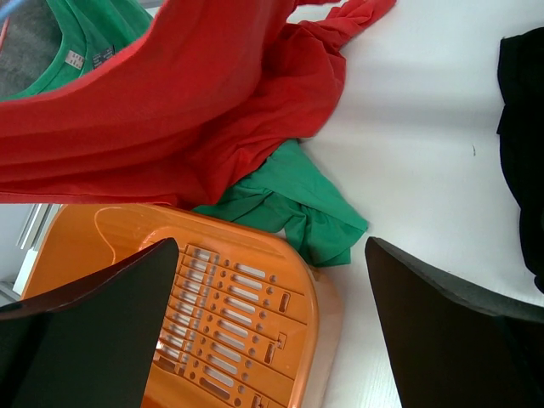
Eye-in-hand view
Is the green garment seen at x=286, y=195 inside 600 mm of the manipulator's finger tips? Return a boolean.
true
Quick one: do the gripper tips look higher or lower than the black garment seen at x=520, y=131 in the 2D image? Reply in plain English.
The gripper tips are lower in the 2D image.
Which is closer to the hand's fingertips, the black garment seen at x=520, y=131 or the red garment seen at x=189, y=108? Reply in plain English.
Considering the black garment seen at x=520, y=131 and the red garment seen at x=189, y=108, the one nearest the gripper tips turns out to be the red garment.
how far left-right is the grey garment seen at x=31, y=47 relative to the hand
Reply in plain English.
The left-right offset of the grey garment seen at x=31, y=47 with respect to the end effector is 287 mm to the left.
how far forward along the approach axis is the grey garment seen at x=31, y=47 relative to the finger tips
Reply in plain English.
In the gripper's forward direction, the gap from the tips to the grey garment seen at x=31, y=47 measures 315 mm.
